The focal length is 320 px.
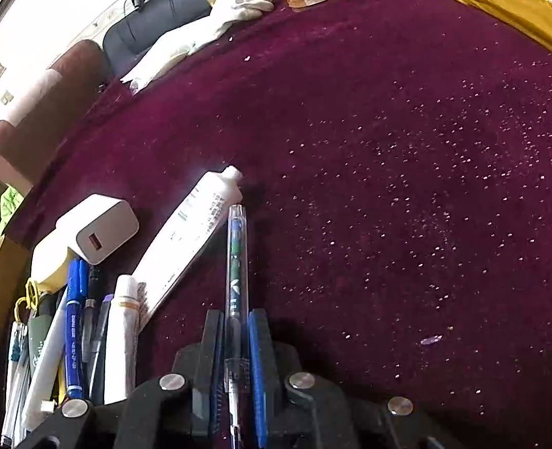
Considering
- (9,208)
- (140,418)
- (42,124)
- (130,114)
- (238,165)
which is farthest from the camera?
(9,208)

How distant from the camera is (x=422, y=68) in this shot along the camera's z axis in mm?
178

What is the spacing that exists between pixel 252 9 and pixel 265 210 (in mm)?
364

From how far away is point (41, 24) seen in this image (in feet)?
4.28

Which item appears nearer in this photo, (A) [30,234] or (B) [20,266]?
(B) [20,266]

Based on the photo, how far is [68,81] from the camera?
1272 mm

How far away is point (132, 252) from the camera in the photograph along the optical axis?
0.650 feet

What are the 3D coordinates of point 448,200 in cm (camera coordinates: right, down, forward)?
(7.5, -1.1, 12.3)

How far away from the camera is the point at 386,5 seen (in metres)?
0.25

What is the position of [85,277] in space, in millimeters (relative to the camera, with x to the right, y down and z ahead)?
(-130, 36, 189)

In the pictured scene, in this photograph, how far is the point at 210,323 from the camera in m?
0.11

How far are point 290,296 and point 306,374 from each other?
5.4cm

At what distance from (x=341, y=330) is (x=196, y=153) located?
0.17 meters

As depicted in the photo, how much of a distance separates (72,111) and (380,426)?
1.74 metres

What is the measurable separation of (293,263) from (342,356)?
0.05 meters

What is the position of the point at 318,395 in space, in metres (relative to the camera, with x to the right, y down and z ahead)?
(0.011, 0.042, 0.070)

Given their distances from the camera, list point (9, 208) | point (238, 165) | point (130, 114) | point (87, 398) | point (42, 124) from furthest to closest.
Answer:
point (9, 208) > point (42, 124) > point (130, 114) > point (238, 165) > point (87, 398)

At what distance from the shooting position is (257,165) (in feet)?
0.63

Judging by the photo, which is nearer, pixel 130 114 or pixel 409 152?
pixel 409 152

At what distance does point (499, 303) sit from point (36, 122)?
5.366 feet

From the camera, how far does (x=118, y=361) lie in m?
0.13

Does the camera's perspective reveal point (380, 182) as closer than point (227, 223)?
Yes

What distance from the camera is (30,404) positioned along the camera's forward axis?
114mm
